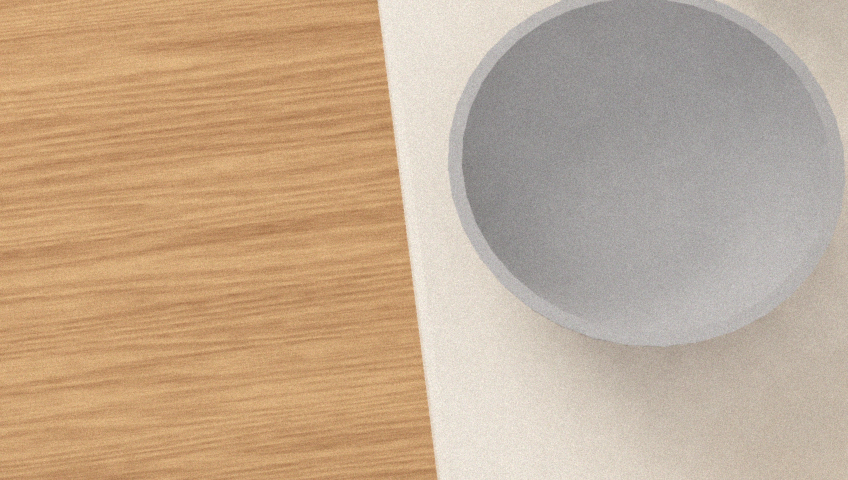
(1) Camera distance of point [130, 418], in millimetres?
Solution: roughly 1001 millimetres
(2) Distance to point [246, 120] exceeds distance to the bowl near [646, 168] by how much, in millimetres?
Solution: roughly 696 millimetres
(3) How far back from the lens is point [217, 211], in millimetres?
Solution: roughly 1051 millimetres
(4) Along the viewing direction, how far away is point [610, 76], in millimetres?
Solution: roughly 383 millimetres
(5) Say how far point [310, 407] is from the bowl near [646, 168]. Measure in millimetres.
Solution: roughly 644 millimetres
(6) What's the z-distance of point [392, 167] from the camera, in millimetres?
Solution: roughly 1060 millimetres
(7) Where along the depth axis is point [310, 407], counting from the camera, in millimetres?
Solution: roughly 1002 millimetres
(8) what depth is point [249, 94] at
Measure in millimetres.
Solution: roughly 1081 millimetres
